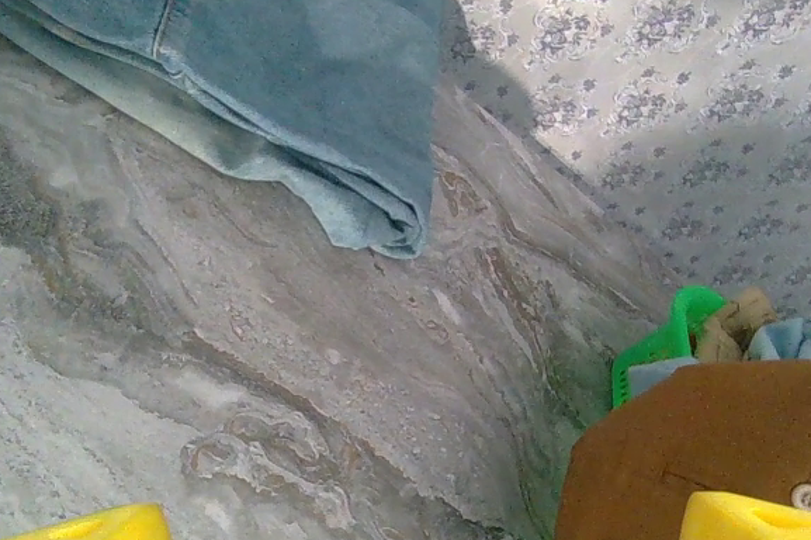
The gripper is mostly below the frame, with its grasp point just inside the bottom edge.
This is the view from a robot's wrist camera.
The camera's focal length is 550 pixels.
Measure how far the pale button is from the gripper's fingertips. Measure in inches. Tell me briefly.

My estimate: 10.5 in.

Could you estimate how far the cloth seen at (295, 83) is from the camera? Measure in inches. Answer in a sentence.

That's 14.5 in.

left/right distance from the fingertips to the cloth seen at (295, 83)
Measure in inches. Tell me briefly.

Should be 3.3 in to the left.

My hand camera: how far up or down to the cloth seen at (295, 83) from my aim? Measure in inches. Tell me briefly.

2.2 in up in the wrist view.

